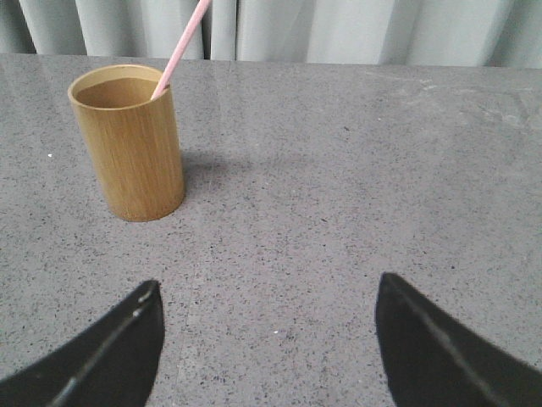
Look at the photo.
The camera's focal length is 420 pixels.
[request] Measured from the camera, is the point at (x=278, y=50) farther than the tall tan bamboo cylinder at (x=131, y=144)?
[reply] Yes
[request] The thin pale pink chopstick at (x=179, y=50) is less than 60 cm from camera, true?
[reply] Yes
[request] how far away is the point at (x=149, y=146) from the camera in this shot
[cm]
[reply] The depth is 35.7 cm.
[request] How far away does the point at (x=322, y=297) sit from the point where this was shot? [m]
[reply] 0.356 m, roughly.
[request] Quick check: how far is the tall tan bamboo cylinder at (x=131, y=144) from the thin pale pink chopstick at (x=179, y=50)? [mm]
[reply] I get 86 mm.
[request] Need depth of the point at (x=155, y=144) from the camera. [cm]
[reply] Depth: 36.0 cm.
